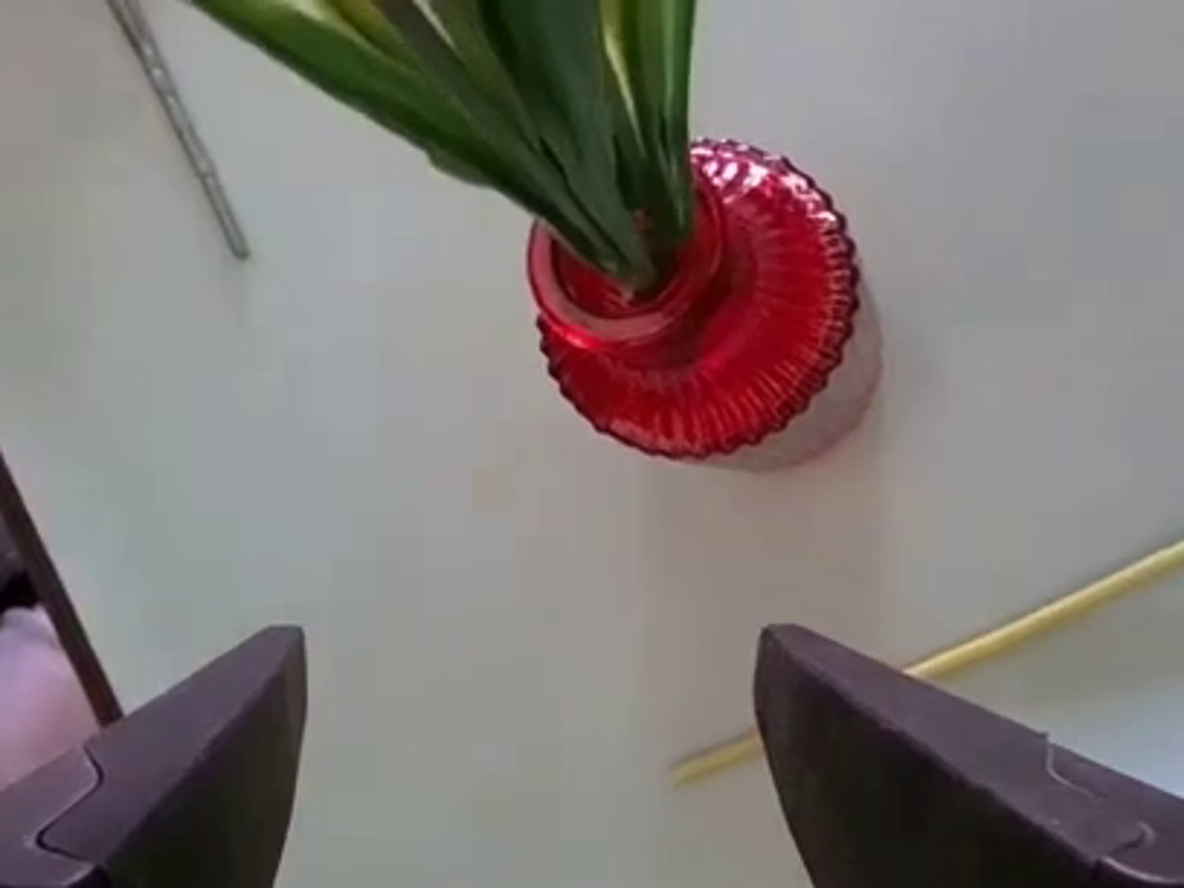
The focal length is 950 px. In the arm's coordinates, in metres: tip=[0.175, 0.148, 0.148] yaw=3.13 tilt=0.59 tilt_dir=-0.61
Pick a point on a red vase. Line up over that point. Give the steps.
Red vase: pixel (706, 285)
Going straight down, the gripper lands at: (798, 564)
Gap right in the image: about 0.007 m (as if seen from straight overhead; perspective puts the point's pixel left of the landing spot)
Gap up in the image: about 0.049 m
Image right, in the arm's axes = (cos(yaw), sin(yaw)) = (cos(3.13), sin(3.13)) = (-1.000, 0.012)
Image up, in the arm's axes = (-sin(yaw), cos(yaw)) = (-0.012, -1.000)
Move = gap right * image right + gap up * image up = 0.007 * (-1.000, 0.012) + 0.049 * (-0.012, -1.000) = (-0.008, -0.049) m
Target = tip + move = (0.175, 0.148) + (-0.008, -0.049) = (0.167, 0.099) m
Distance to move = sqrt((-0.008)^2 + (-0.049)^2) = 0.050 m
Lined up to begin with (within 0.02 m)? 0.050 >= 0.02, so no
